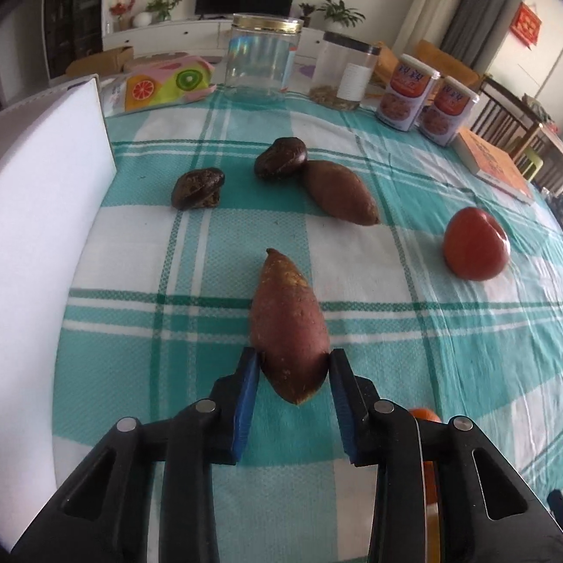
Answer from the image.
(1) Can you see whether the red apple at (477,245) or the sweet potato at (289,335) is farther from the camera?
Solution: the red apple
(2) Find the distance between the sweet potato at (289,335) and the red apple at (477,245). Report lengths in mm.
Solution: about 176 mm
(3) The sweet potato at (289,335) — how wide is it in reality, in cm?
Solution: about 3.6 cm
